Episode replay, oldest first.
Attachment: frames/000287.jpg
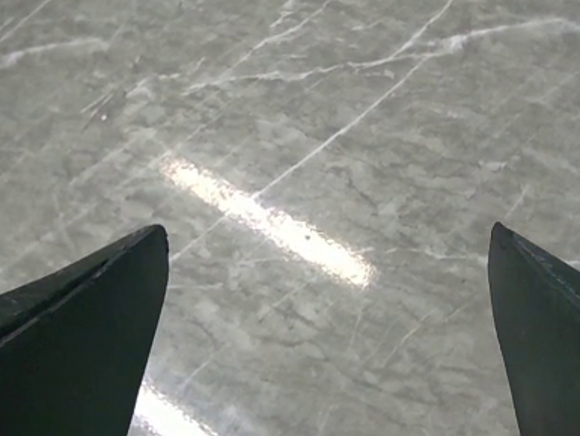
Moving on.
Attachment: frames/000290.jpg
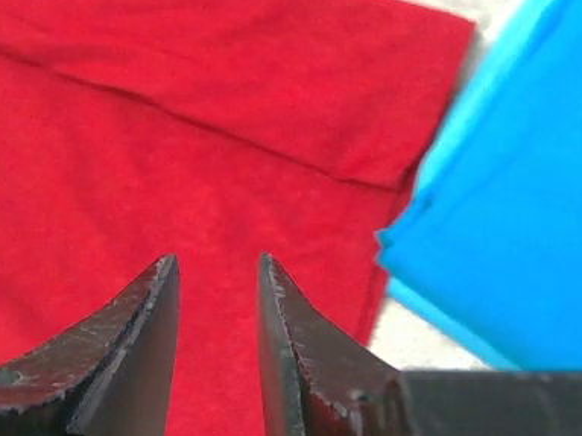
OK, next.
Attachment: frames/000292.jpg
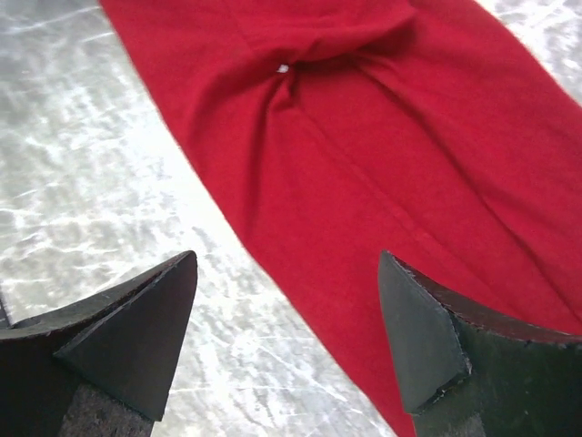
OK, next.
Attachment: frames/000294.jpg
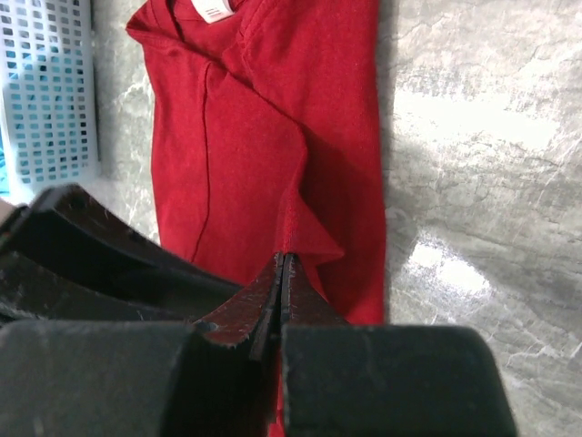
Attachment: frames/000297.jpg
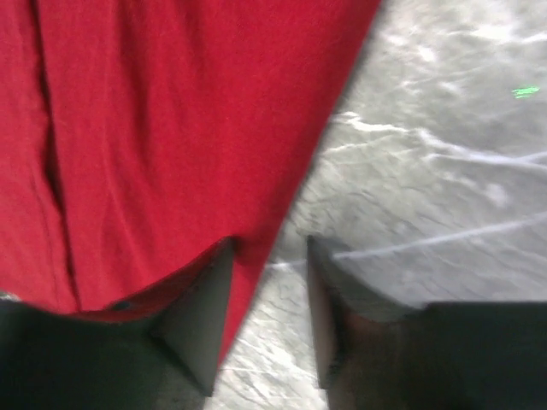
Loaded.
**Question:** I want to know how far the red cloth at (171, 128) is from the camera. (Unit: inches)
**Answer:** About 6.0 inches.

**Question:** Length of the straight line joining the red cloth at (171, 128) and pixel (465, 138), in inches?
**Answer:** About 4.6 inches.

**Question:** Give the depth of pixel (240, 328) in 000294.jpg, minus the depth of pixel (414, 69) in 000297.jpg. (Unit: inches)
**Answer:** -1.2 inches.

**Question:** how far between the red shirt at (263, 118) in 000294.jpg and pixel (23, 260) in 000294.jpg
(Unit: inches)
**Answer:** About 5.5 inches.

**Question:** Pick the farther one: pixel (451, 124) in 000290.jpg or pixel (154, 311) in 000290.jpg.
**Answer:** Pixel (451, 124) in 000290.jpg.

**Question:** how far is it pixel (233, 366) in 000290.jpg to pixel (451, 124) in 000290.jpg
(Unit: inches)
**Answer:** About 6.6 inches.

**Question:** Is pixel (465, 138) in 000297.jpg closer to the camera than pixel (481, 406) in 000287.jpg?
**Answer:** Yes.

